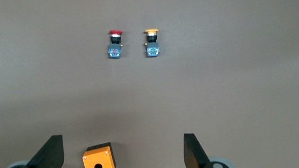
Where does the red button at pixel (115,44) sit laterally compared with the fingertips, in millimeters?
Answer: left: 47mm
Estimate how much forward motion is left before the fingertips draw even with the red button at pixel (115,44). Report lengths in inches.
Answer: approximately 16.9in
